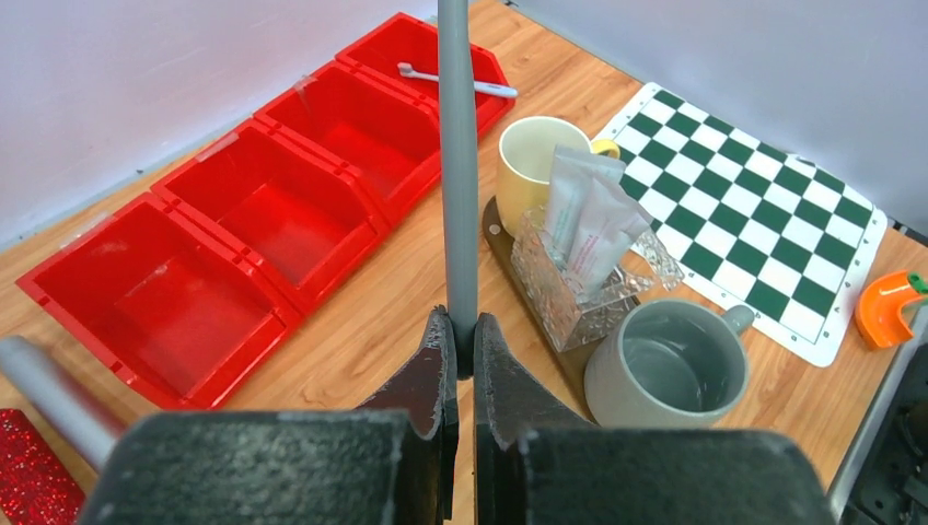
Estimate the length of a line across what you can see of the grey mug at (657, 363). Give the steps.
Actual size ≈ 11.1 cm
Opposite edges: (588, 363), (746, 363)
Size in the image = 746 - 588 = 158 px
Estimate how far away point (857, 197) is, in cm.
56.9
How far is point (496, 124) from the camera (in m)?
0.60
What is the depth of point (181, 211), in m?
0.41
